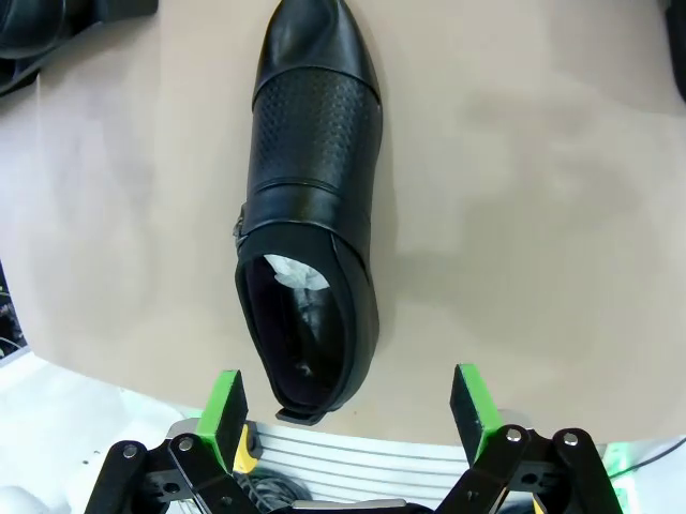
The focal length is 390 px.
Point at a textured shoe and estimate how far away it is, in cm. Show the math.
Location: (308, 36)
Edges: (243, 210), (370, 213)
Apparent size = √((370 - 243)² + (213 - 210)²) = 127 px
True size ≈ 7.0 cm
Distance = focal length × true size / apparent size = 390 × 7.0 / 127 = 21.5 cm
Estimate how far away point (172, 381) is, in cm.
38.6
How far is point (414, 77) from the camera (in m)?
0.23
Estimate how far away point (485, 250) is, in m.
0.25
